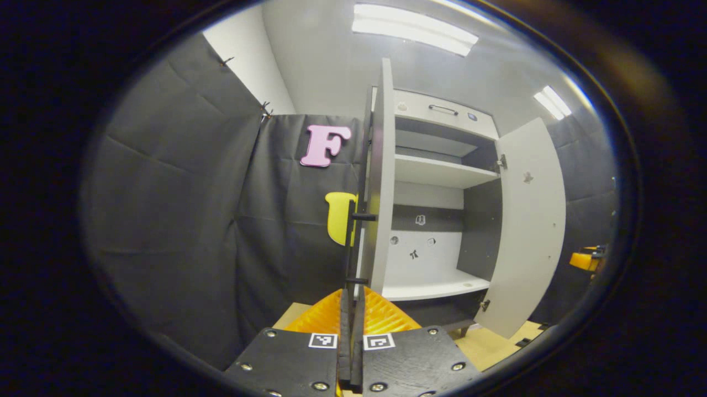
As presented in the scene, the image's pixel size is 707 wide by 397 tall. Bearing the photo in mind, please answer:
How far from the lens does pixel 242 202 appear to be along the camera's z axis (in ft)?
0.98

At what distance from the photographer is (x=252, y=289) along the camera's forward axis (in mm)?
270

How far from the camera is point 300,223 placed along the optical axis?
11.72 inches

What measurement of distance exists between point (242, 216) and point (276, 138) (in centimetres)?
19.5

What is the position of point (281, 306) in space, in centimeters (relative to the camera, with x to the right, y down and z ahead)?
(-13.8, 23.7, 26.8)

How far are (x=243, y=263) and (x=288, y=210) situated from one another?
0.16m

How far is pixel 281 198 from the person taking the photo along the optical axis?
304mm

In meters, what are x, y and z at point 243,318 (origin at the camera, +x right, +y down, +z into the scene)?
(-0.242, 0.299, 0.251)

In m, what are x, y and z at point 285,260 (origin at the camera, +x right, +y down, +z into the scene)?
(-0.119, 0.122, 0.286)

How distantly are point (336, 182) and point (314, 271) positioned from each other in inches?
7.29

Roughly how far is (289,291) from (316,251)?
11.1 cm

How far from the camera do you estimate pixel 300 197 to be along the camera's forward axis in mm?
305

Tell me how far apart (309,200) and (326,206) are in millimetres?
34

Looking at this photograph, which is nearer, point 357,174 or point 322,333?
point 322,333

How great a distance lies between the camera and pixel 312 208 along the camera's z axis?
0.30 m

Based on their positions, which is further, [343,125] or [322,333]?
[343,125]

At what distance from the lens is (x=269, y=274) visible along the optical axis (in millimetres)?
279

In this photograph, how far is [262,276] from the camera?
0.910 ft

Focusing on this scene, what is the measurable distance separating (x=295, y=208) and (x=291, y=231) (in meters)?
0.05

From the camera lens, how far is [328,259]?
0.949 ft

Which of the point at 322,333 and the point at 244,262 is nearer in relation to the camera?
the point at 322,333
